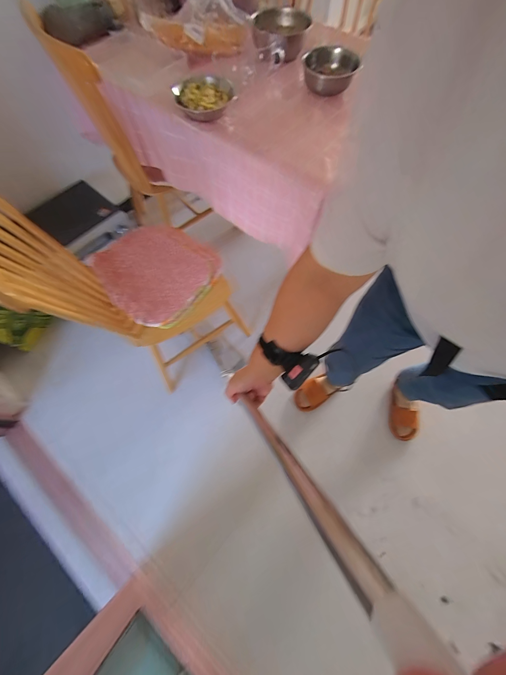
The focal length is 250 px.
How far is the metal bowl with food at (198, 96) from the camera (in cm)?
74.1
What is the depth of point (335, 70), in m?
0.76
